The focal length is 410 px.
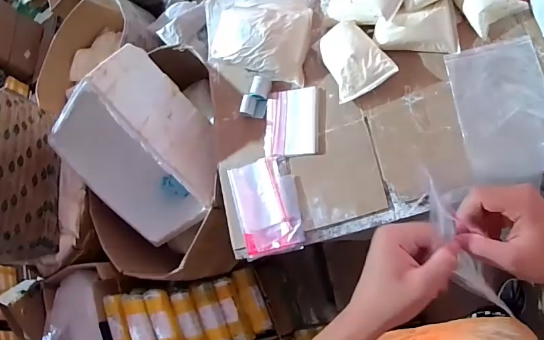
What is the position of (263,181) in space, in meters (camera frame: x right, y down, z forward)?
(-0.023, 0.029, 1.071)

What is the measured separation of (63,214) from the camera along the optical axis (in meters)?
1.415

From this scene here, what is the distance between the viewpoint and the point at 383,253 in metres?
0.329

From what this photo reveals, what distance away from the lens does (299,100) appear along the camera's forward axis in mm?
1057

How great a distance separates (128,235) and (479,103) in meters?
1.230

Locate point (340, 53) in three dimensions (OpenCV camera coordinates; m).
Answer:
(0.166, -0.289, 0.986)

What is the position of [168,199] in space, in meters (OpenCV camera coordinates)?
(-0.387, 0.114, 1.490)

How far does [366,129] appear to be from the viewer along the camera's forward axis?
0.990 meters

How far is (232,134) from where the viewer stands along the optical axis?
115.9 centimetres

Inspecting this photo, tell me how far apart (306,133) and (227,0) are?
57.5 centimetres

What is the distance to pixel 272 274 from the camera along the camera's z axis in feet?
5.322

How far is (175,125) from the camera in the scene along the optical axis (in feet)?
4.249

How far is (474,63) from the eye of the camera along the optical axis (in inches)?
33.53

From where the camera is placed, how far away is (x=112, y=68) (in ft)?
3.868
